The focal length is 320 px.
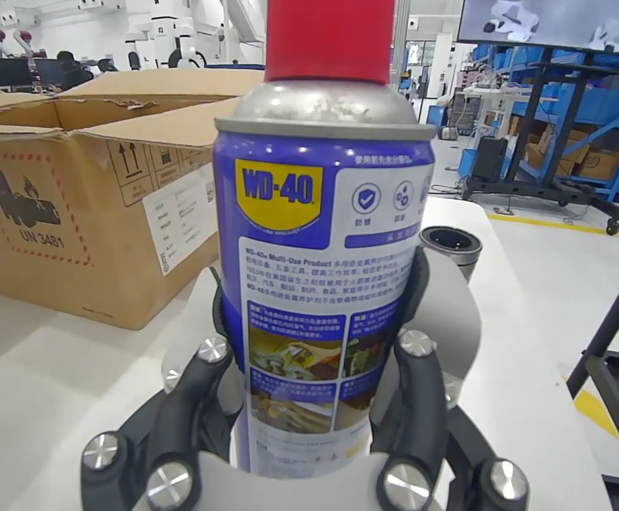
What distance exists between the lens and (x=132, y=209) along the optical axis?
0.236 meters

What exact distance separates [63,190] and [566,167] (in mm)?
3394

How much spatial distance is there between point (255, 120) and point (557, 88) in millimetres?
3376

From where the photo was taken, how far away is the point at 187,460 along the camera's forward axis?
5.8 cm

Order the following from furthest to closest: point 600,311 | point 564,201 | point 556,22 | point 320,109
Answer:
point 564,201
point 556,22
point 600,311
point 320,109

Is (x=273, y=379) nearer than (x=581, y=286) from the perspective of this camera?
Yes

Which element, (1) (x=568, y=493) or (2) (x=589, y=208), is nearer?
(1) (x=568, y=493)

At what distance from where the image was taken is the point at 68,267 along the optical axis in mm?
242

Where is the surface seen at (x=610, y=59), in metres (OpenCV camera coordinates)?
(2.026, -1.326, 1.983)

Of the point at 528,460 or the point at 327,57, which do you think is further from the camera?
the point at 528,460

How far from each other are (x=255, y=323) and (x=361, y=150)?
0.053 metres

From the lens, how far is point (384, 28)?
0.076 metres

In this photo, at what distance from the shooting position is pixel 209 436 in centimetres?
7.5

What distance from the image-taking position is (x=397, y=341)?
0.274ft

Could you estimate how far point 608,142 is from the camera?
7.902 feet

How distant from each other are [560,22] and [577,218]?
4.224 ft

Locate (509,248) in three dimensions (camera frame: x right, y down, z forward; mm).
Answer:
(1135, -37, 1767)

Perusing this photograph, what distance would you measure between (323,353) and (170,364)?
4.4 cm

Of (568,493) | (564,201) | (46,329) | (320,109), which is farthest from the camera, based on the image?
(564,201)

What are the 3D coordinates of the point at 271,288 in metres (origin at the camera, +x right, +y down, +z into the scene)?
(-0.011, 0.009, 0.081)

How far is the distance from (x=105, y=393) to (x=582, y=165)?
3471mm

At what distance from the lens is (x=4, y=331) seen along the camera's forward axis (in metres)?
0.255

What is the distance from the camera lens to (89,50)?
5050 millimetres
